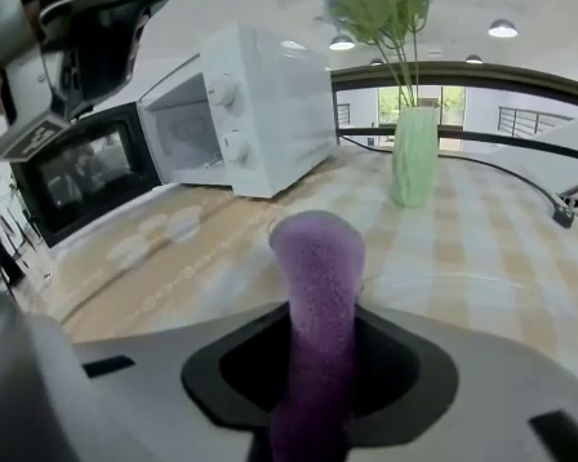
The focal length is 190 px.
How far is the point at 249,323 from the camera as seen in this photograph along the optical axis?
0.280 feet

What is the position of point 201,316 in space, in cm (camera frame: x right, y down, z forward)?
(-7.2, 7.0, 15.2)

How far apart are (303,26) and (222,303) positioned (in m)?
6.158

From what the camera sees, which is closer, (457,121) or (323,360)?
(323,360)

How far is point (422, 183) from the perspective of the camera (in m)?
0.193

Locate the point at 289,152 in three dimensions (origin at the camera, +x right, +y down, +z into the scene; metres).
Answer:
(-0.001, -0.124, 0.293)

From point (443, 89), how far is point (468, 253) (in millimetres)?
6763

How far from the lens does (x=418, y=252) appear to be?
0.515 ft

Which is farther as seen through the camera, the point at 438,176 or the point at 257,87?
the point at 438,176

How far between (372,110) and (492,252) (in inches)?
276.39

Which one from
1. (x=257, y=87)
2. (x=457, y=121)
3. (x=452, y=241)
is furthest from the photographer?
(x=457, y=121)

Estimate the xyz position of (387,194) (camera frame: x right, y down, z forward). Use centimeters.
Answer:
(14.6, -5.3, 26.0)

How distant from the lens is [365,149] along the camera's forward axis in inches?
19.68

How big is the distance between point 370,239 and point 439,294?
0.087 metres

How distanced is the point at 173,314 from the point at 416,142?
0.294 m

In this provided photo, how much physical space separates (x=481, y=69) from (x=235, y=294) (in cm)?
79.5

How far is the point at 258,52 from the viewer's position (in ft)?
0.614

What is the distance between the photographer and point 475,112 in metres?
3.311

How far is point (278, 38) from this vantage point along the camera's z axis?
20.2 cm

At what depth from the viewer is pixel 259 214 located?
278mm

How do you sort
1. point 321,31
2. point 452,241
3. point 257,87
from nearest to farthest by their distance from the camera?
point 452,241
point 257,87
point 321,31

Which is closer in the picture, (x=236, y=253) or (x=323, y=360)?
(x=323, y=360)

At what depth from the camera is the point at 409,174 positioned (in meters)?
0.192
